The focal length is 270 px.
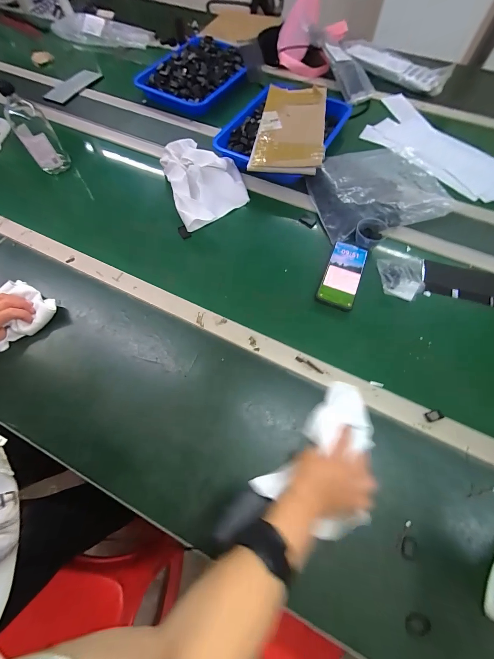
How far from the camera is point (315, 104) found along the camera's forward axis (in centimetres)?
71.1

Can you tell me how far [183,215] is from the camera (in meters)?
0.64

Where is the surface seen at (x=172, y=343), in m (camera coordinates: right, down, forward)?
(-0.148, 0.028, 0.534)

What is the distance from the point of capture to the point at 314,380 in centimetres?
47.6

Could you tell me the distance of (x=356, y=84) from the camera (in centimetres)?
87.4

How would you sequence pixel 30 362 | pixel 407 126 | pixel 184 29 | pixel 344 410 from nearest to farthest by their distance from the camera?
pixel 344 410
pixel 30 362
pixel 407 126
pixel 184 29

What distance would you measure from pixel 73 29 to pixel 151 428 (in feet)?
5.65

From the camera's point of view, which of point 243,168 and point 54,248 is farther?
point 243,168

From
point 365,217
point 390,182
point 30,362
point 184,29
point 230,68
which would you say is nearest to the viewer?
point 30,362

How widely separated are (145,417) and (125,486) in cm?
10.9

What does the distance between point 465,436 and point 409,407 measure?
0.297 ft

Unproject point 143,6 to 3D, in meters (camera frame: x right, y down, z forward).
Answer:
(-0.475, -1.480, 1.237)

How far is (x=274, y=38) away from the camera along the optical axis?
100.8cm

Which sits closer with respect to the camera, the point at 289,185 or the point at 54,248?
the point at 54,248

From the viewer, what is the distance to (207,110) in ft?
2.64

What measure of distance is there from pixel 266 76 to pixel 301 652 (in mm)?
1589

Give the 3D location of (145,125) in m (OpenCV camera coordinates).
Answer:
(-0.322, -0.649, 0.860)

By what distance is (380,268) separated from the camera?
564mm

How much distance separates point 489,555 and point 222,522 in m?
0.38

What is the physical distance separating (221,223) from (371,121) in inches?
23.33

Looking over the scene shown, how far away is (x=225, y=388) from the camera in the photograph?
500 millimetres

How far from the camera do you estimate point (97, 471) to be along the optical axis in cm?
43.0

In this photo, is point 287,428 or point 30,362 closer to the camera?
point 287,428
